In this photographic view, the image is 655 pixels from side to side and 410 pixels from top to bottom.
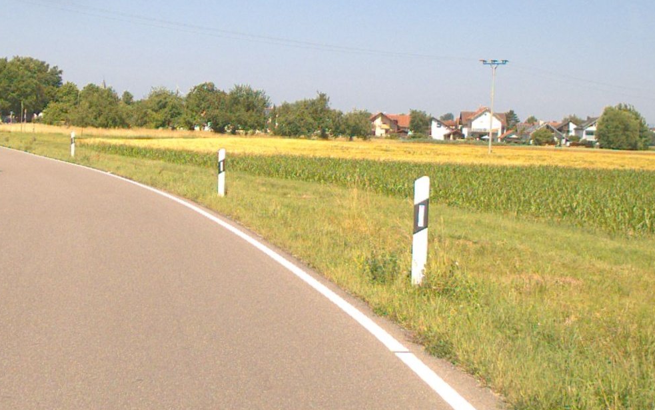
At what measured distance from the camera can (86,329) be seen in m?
8.06

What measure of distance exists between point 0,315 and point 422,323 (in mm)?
3373

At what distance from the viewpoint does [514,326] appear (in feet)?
27.0

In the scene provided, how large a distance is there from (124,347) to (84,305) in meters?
1.97

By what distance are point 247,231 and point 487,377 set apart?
930 centimetres

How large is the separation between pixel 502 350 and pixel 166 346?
2.30 m

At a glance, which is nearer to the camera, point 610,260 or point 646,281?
point 646,281

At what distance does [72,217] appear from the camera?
1766 centimetres

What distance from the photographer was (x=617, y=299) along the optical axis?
39.0 ft

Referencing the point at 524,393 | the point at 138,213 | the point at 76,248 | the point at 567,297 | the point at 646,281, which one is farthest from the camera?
the point at 138,213

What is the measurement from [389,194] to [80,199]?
17317 mm

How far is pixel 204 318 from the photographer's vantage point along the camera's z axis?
8.60 metres

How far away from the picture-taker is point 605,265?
17667 millimetres

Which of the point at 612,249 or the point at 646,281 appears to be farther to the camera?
the point at 612,249

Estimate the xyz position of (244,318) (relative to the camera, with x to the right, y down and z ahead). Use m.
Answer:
(-0.67, 0.87, 8.72)

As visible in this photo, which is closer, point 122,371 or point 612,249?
point 122,371

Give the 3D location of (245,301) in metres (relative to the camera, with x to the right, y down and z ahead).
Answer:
(-0.71, 0.79, 9.38)

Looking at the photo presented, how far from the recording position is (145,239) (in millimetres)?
14420

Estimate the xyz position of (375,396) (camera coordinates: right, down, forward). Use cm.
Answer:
(26, 102, 618)

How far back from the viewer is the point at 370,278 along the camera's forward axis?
10204 mm

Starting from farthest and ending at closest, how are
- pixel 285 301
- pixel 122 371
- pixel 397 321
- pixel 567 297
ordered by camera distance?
pixel 567 297 → pixel 285 301 → pixel 397 321 → pixel 122 371

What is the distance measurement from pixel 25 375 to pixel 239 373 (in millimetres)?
1310

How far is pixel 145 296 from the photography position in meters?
9.55
